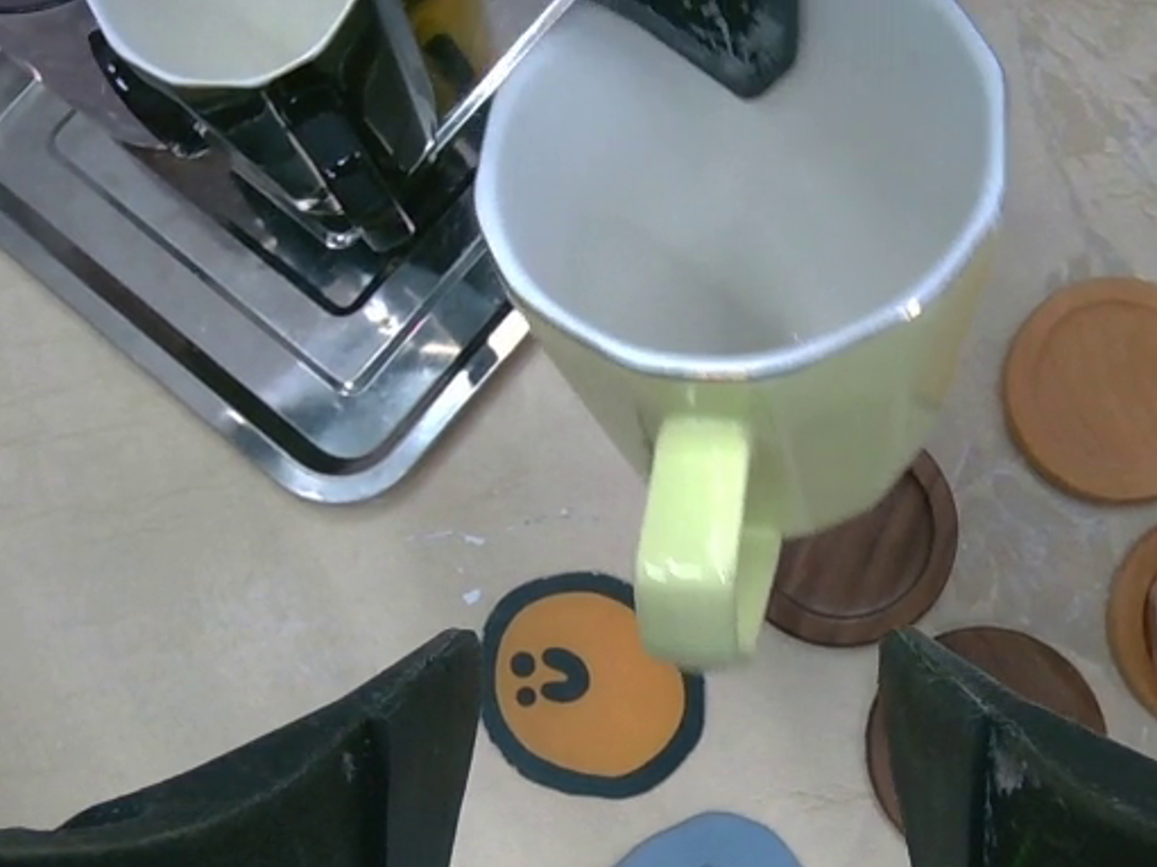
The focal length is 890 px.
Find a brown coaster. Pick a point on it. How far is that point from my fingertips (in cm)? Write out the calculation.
Where the fingertips would meet: pixel (678, 645), depth ≈ 15.0 cm
Brown coaster: pixel (1115, 379), depth ≈ 34.6 cm
Forward = object depth − fingertip depth = 34.6 − 15.0 = 19.6 cm
Right of the fingertips ≈ 16.9 cm
Down from the fingertips ≈ -8.3 cm
Straight-line distance = √(forward² + right² + down²) = √(19.6² + 16.9² + (-8.3)²) = 27.2 cm
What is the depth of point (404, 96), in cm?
30.3
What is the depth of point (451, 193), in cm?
36.4
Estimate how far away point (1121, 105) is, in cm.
36.6
